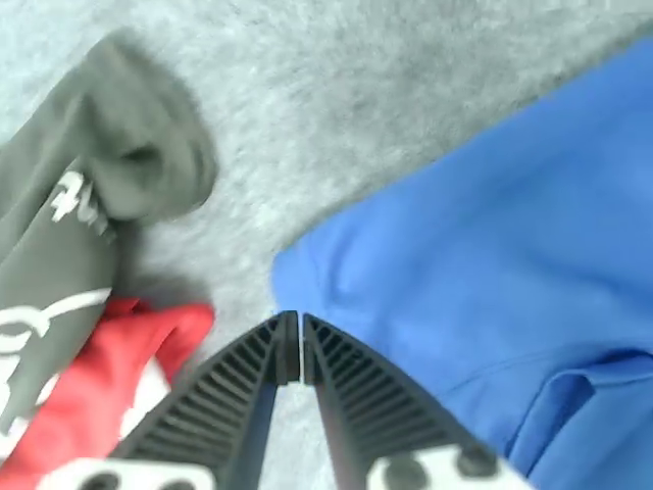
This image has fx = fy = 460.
| nearer of pixel (465, 229) and pixel (310, 330) | pixel (310, 330) |
| pixel (43, 396) depth | 19.4 centimeters |
| pixel (5, 28) or pixel (120, 404) farther away | pixel (5, 28) |
| farther target (pixel (401, 135), pixel (368, 418)) | pixel (401, 135) |
